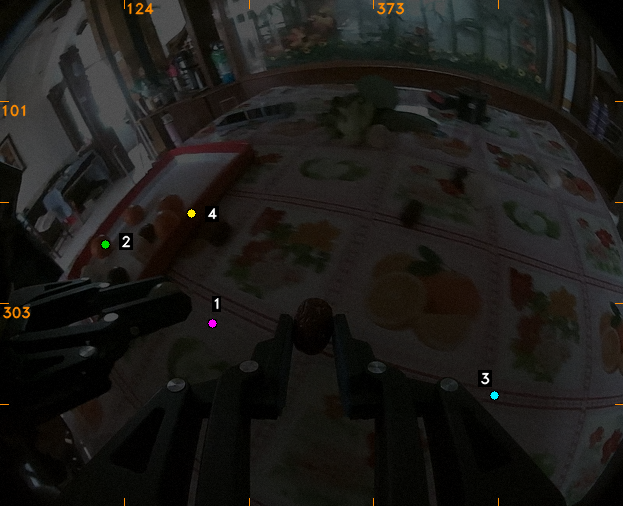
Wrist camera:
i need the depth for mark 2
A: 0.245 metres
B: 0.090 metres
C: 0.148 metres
A
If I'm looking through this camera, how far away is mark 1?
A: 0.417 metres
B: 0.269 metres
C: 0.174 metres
C
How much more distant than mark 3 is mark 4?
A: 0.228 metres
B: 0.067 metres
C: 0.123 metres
C
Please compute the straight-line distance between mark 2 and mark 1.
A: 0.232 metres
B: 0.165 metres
A
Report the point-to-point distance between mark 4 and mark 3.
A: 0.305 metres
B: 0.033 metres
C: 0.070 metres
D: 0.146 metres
A
